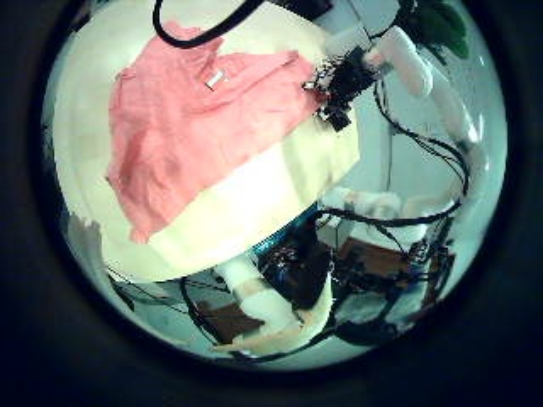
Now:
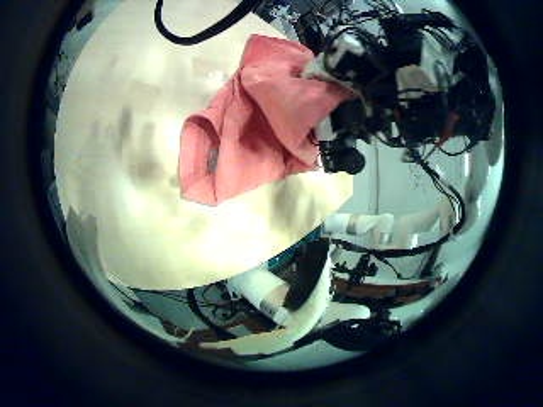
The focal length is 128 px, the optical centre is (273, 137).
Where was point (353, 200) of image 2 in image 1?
[364, 159]
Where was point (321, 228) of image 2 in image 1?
[318, 203]
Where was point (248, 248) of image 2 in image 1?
[216, 246]
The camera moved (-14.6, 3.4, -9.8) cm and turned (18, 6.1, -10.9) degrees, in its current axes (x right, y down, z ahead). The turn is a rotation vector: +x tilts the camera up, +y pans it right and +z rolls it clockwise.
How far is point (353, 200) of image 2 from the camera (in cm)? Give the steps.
In image 1: (364, 159)
Lens distortion: too large to triangulate
Depth ≈ 108.9 cm
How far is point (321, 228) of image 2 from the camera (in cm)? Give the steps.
In image 1: (318, 203)
Lens distortion: too large to triangulate
Depth ≈ 49.1 cm
